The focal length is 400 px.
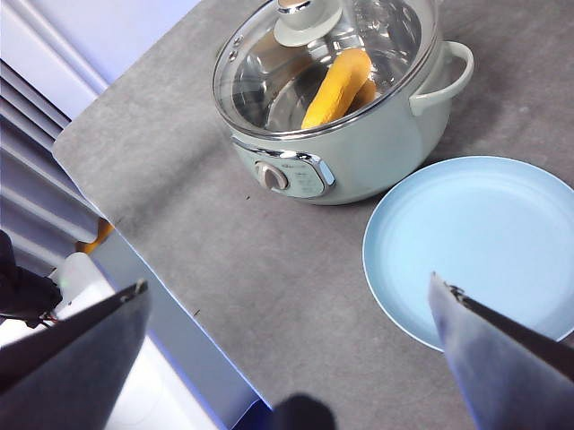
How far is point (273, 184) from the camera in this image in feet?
1.406

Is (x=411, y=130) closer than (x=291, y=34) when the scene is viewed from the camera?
Yes

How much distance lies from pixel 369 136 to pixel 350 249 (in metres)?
0.129

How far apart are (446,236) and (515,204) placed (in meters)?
0.070

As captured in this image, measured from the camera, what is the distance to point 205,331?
1.469 feet

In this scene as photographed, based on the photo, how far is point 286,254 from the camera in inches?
18.18

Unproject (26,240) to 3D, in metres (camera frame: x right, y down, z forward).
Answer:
(-0.914, 0.091, 1.387)

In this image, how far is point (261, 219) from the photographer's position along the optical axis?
0.501 meters

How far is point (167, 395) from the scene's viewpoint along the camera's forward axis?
474 millimetres

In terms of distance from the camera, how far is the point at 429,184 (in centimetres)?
42.7

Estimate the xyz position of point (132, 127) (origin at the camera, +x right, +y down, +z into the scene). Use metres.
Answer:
(-0.282, -0.150, 0.707)

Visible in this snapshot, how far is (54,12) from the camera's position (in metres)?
1.216

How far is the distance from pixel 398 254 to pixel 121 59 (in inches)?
52.45

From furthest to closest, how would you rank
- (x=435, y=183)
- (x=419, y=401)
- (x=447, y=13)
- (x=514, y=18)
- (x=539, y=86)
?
1. (x=447, y=13)
2. (x=514, y=18)
3. (x=539, y=86)
4. (x=435, y=183)
5. (x=419, y=401)

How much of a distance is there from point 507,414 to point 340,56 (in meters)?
0.437

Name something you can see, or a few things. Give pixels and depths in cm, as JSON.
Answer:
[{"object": "lid", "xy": [358, 37], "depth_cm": 47.7}, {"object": "steamer", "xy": [358, 152], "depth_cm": 38.0}, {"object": "yellow-orange corn", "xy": [336, 90], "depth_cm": 44.4}, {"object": "plate", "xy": [475, 251], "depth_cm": 38.3}]

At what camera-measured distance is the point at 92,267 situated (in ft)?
1.950

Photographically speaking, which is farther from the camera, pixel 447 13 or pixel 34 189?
pixel 34 189
